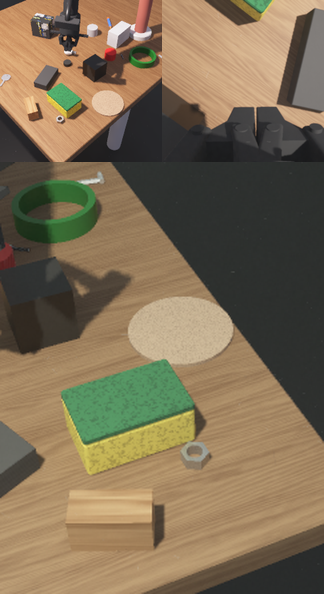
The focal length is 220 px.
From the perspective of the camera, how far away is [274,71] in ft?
0.700

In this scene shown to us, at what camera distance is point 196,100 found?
21.6 centimetres

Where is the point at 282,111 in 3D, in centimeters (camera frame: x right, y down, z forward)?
(3.9, 3.0, 21.7)

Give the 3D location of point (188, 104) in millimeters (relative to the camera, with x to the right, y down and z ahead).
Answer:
(-51, 22, 212)

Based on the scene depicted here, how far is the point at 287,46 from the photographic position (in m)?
0.211

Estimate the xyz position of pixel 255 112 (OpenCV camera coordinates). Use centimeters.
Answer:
(1.2, 3.1, 21.7)

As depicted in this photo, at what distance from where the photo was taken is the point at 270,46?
0.211 m

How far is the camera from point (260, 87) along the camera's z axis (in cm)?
21.5

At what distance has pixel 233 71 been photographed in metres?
0.213

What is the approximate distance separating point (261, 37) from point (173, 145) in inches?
4.74

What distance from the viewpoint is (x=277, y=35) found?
0.210m

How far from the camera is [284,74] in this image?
0.214m

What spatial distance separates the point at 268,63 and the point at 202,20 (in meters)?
0.074

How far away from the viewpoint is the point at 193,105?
0.216 meters

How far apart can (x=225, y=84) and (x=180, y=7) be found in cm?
8.1

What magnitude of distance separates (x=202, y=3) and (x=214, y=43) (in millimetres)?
38
